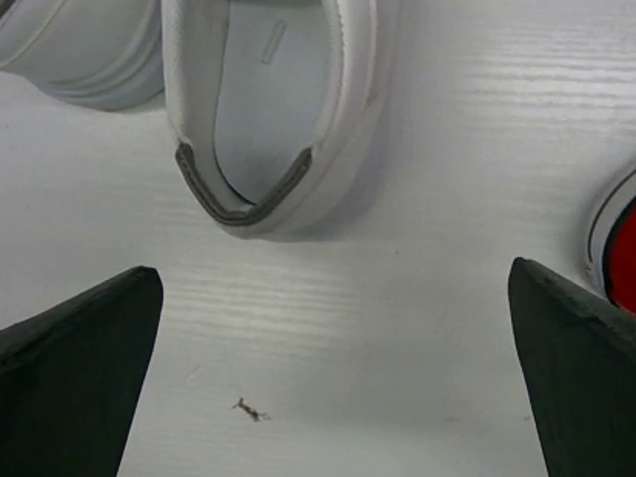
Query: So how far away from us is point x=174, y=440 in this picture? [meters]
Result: 0.273
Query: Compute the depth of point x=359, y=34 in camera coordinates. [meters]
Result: 0.171
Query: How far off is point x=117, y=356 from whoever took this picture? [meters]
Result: 0.127
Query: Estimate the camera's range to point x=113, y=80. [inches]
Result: 8.7
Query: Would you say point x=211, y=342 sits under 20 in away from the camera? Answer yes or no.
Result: Yes.
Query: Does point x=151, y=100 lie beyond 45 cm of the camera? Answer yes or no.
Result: No.
